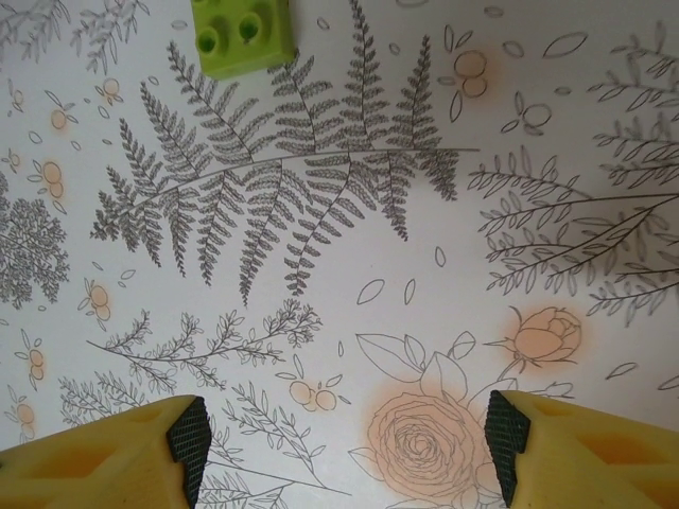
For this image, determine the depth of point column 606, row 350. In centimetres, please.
Approx. 11.9 cm

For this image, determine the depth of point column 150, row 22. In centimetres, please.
Approx. 15.6 cm

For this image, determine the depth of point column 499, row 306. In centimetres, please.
Approx. 12.8 cm

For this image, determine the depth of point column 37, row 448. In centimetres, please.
Approx. 6.7 cm

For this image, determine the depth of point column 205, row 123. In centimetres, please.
Approx. 15.4 cm

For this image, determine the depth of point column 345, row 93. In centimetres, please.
Approx. 13.4 cm

